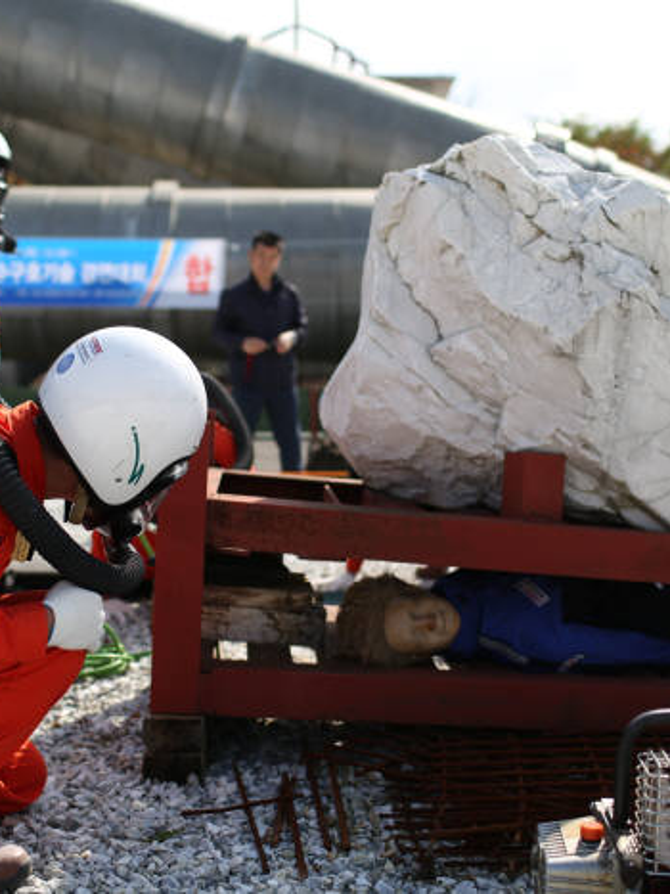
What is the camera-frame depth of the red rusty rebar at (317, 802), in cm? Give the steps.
Edges: (308, 754), (328, 851)
True size across the view ≈ 27.1 cm
Size in pixels = √((328 - 308)² + (851 - 754)²) = 99 px
Focal length ≈ 1010 px
Depth = focal length × true size / size in pixels = 1010 × 27.1 / 99 = 276.5 cm
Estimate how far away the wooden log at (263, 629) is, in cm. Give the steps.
Edges: (201, 625), (326, 628)
True size across the view ≈ 39.1 cm
Size in pixels = √((326 - 201)² + (628 - 625)²) = 125 px
Depth = focal length × true size / size in pixels = 1010 × 39.1 / 125 = 315.9 cm
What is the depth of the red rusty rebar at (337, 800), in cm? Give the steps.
Edges: (332, 759), (346, 851)
True size across the view ≈ 24.9 cm
Size in pixels = √((346 - 332)² + (851 - 759)²) = 93 px
Depth = focal length × true size / size in pixels = 1010 × 24.9 / 93 = 270.4 cm
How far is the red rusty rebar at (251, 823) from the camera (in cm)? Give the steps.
Edges: (236, 765), (265, 874)
True size across the view ≈ 30.2 cm
Size in pixels = √((265 - 236)² + (874 - 765)²) = 113 px
Depth = focal length × true size / size in pixels = 1010 × 30.2 / 113 = 269.9 cm
